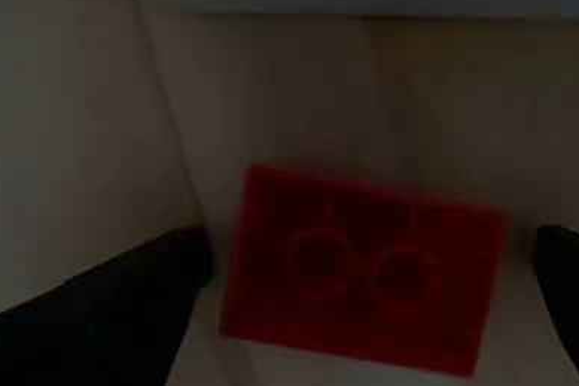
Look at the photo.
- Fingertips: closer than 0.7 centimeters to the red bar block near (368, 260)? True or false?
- false
